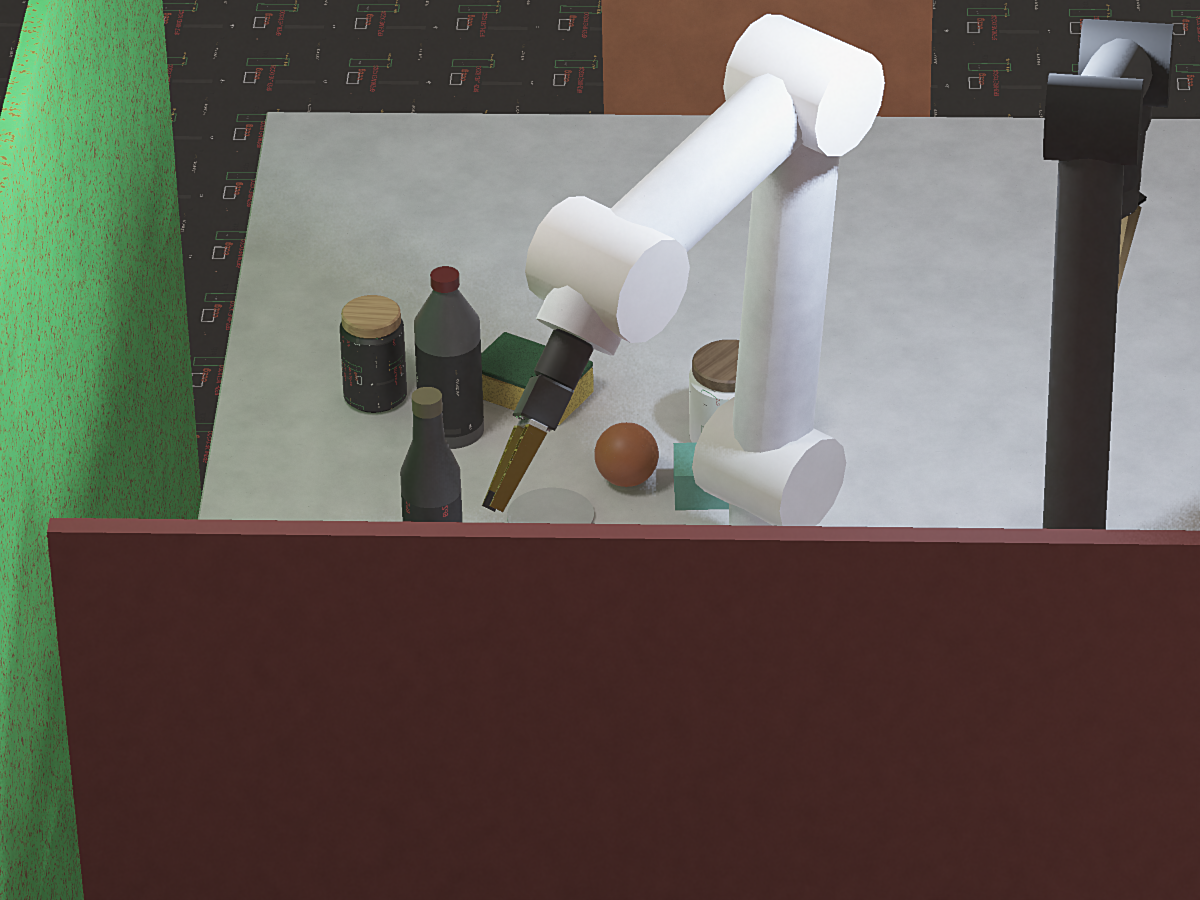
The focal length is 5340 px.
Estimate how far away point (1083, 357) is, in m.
4.881
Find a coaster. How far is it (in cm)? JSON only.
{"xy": [551, 507], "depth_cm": 548.1}
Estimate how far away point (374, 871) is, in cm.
472.2
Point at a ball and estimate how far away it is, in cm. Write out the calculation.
Position in the image: (626, 454)
Opposite edges: (604, 432), (648, 476)
Size in pixels = sqrt((648 - 604)^2 + (476 - 432)^2) = 62 px
Real size: about 6.5 cm
Depth = focal length * real size / size in pixels = 5340 * 6.5 / 62 = 559.8 cm
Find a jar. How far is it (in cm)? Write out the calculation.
Position in the image: (373, 354)
Opposite edges: (369, 295), (376, 412)
Size in pixels = sqrt((376 - 369)^2 + (412 - 295)^2) = 117 px
Real size: about 12.4 cm
Depth = focal length * real size / size in pixels = 5340 * 12.4 / 117 = 565.9 cm
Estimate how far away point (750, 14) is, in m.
6.397
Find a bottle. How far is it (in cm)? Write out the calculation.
Position in the image: (451, 357)
Opposite edges: (415, 358), (480, 356)
Size in pixels = sqrt((480 - 415)^2 + (358 - 356)^2) = 65 px
Real size: about 6.7 cm
Depth = focal length * real size / size in pixels = 5340 * 6.7 / 65 = 550.4 cm
